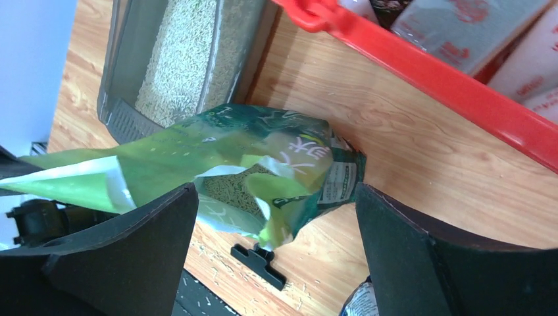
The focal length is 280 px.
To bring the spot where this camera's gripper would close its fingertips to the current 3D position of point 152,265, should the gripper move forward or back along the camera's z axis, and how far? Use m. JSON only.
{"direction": "back", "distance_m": 0.052}

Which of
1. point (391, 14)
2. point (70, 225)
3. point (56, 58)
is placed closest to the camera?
point (391, 14)

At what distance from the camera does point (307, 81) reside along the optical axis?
1.300 ft

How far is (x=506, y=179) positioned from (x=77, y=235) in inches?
14.70

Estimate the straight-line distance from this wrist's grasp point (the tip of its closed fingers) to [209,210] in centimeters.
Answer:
5.0

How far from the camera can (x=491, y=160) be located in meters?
0.304

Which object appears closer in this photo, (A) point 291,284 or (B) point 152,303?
(B) point 152,303

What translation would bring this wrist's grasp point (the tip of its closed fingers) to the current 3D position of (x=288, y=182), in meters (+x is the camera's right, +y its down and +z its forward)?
(0.015, 0.001, 0.058)

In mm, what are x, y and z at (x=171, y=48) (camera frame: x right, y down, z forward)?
(-186, -192, 499)

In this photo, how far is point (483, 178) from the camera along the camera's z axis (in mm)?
308

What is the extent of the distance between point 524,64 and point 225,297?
0.490 meters

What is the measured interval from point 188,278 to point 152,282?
0.459m

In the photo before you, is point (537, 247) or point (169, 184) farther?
point (537, 247)

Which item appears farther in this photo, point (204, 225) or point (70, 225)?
point (70, 225)

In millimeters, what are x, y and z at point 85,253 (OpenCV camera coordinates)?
(-44, 22, 64)

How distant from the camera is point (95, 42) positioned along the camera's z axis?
615mm

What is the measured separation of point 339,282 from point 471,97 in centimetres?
33.2

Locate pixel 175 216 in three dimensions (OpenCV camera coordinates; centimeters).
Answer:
(-4.2, 2.5, 11.7)

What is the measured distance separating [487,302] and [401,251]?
35 mm

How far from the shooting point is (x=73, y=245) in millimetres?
70

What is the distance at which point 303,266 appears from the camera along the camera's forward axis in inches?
16.03

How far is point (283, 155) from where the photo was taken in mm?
228

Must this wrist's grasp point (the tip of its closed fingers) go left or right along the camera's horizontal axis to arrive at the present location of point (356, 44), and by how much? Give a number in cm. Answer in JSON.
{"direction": "right", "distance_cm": 4.5}

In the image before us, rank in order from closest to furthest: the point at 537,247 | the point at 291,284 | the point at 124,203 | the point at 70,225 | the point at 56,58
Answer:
the point at 124,203, the point at 537,247, the point at 291,284, the point at 70,225, the point at 56,58

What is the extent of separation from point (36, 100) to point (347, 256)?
0.822 metres

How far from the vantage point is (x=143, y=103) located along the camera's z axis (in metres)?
0.540

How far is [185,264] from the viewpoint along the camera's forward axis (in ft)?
1.671
